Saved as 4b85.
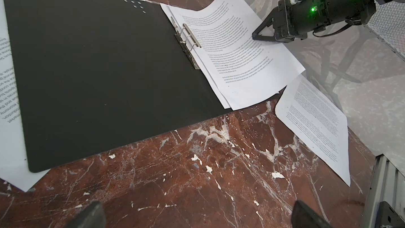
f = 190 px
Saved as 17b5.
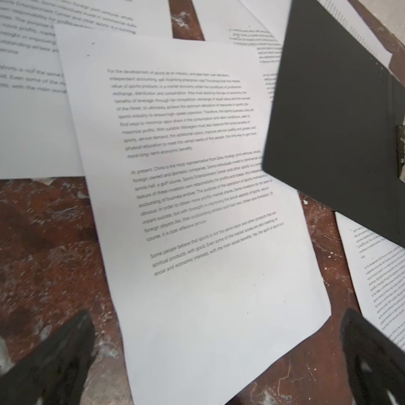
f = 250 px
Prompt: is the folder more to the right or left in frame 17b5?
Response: Right.

